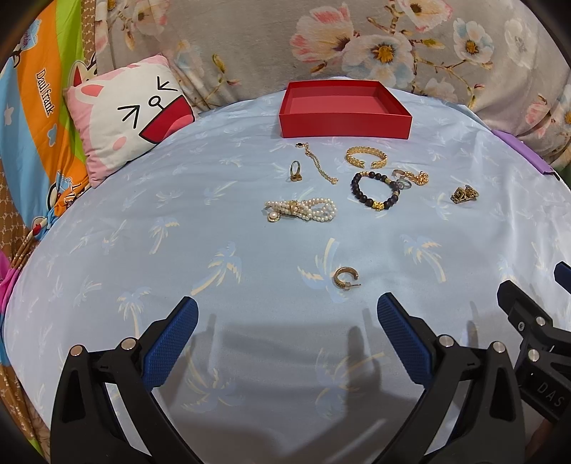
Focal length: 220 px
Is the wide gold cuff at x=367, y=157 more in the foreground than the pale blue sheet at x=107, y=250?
no
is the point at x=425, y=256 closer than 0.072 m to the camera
no
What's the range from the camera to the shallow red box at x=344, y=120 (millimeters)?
332 mm
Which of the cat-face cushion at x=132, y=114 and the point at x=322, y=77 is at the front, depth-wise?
the cat-face cushion at x=132, y=114
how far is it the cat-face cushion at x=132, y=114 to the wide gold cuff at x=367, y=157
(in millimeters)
543 mm
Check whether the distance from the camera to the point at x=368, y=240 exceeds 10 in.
no
